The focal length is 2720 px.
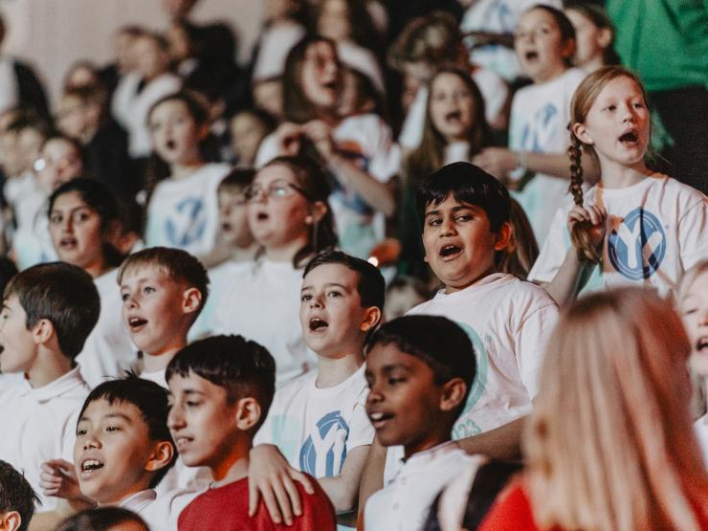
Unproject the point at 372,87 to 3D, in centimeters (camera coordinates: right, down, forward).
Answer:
(9, -89, 1356)

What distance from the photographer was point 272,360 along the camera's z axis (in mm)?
7589

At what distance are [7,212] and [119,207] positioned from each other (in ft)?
10.3

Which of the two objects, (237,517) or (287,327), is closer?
(237,517)

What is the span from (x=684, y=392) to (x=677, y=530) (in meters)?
0.29

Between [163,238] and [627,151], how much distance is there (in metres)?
4.78

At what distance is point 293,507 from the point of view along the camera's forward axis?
6585mm

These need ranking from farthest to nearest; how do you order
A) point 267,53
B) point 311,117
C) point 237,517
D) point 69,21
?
point 69,21 > point 267,53 > point 311,117 > point 237,517

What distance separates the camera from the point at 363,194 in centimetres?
1234

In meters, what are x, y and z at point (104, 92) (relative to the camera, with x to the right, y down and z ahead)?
(-1.52, -1.05, 16.54)

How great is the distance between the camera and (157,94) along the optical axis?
15996mm

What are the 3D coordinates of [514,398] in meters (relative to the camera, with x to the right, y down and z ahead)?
(0.43, 0.36, 7.31)

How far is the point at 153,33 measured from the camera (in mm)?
16667

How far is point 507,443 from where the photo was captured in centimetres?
704

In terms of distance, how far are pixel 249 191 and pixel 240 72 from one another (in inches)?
264

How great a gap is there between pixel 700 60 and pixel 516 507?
18.0 feet

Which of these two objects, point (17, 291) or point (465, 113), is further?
point (465, 113)

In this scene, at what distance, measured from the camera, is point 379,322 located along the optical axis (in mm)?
8243

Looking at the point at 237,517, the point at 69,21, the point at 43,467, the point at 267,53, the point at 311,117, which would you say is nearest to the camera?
the point at 237,517

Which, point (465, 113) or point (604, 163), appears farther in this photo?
point (465, 113)

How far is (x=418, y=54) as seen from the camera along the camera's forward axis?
526 inches

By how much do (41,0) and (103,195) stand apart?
344 inches

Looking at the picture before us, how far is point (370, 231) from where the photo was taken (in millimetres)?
12539
